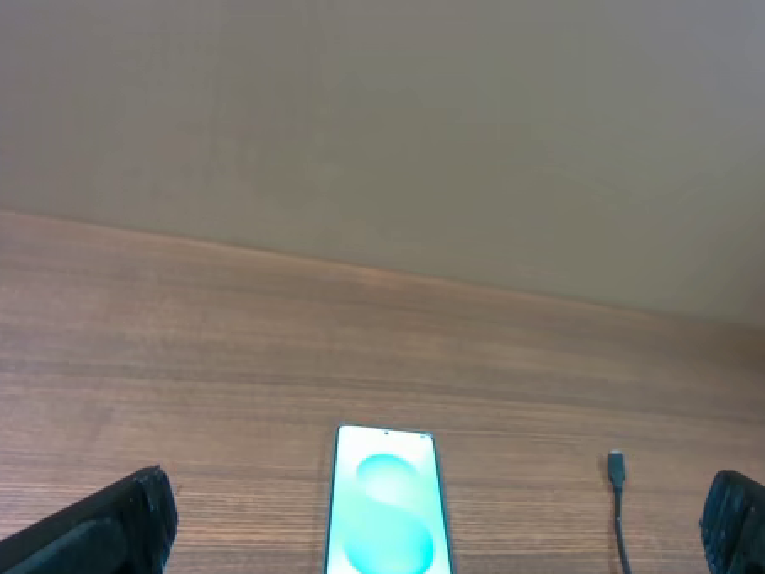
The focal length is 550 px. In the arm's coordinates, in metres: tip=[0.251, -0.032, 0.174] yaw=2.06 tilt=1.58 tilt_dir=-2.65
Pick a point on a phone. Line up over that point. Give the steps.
Phone: at (388, 563)
Spot straight below the gripper: below the picture
Error right in the picture ≈ 0.016 m
Error up in the picture ≈ 0.128 m
Picture right, in the arm's axes = (cos(yaw), sin(yaw)) = (cos(2.06), sin(2.06)) = (-0.470, 0.883)
Picture up, in the arm's axes = (-sin(yaw), cos(yaw)) = (-0.883, -0.470)
Move = error right × picture right + error up × picture up = 0.016 × (-0.470, 0.883) + 0.128 × (-0.883, -0.470) = (-0.121, -0.046) m
Target = tip + move = (0.251, -0.032) + (-0.121, -0.046) = (0.130, -0.078) m
Distance to move = √((-0.121)² + (-0.046)²) = 0.129 m
Lined up to begin with (within 0.02 m)? 0.129 ≥ 0.02, so no
